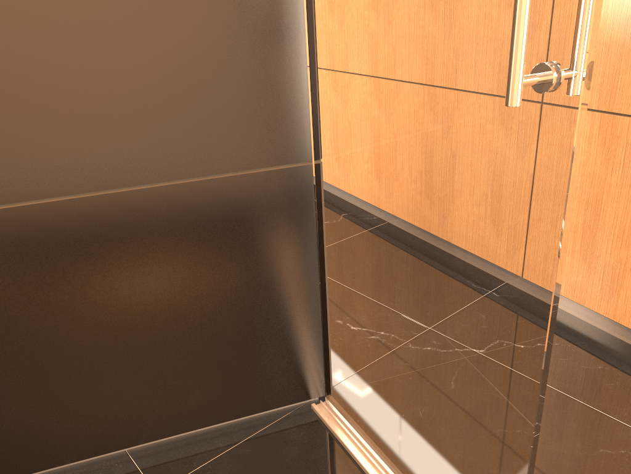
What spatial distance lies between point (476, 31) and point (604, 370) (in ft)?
5.53

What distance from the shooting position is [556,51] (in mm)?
839

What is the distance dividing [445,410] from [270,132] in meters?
0.88

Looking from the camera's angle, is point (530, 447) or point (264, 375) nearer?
point (530, 447)

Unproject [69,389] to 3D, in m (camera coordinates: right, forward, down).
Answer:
(-0.75, 1.66, 0.46)

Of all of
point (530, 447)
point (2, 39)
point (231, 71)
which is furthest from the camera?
point (231, 71)

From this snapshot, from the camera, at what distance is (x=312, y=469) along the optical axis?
5.77 feet

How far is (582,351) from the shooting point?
225cm

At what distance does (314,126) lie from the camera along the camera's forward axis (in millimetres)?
1576

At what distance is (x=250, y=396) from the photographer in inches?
74.5

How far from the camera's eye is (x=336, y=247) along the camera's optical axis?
163 centimetres

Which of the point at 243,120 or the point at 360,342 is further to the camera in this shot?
the point at 360,342

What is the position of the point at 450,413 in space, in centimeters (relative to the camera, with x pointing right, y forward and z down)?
(33, 132, 42)

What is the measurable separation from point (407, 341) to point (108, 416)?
3.29ft

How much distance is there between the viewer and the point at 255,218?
1655mm

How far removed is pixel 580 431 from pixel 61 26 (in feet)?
6.48

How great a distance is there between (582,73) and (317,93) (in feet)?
2.70

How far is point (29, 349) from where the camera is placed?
62.2 inches

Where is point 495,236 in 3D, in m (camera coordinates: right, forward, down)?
(0.35, 1.05, 0.00)

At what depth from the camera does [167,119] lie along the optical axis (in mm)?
1468

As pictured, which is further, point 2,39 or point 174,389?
point 174,389

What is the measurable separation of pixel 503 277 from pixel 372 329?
58 cm

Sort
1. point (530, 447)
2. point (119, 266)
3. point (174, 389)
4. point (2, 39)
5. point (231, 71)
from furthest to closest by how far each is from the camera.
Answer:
point (174, 389) → point (119, 266) → point (231, 71) → point (2, 39) → point (530, 447)
